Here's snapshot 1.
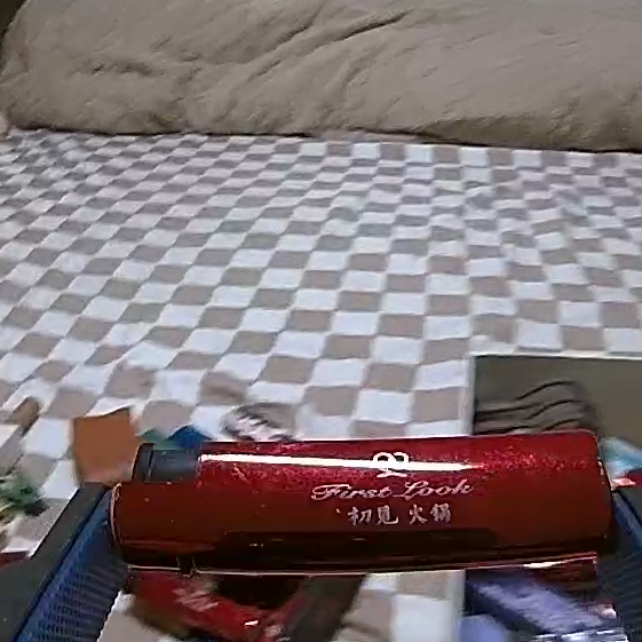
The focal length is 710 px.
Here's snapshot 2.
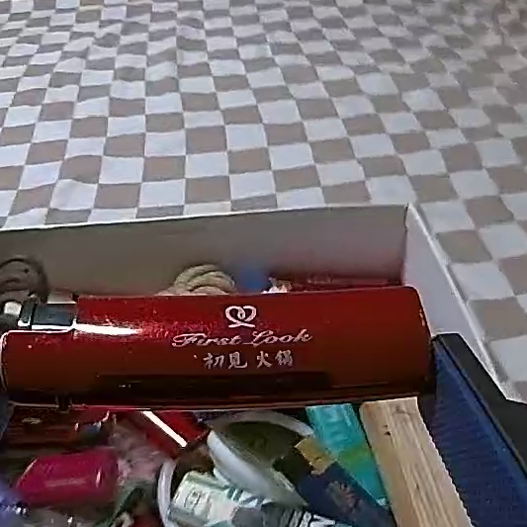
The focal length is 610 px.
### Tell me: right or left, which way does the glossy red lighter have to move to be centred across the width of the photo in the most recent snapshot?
left

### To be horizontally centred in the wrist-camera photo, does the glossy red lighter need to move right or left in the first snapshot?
left

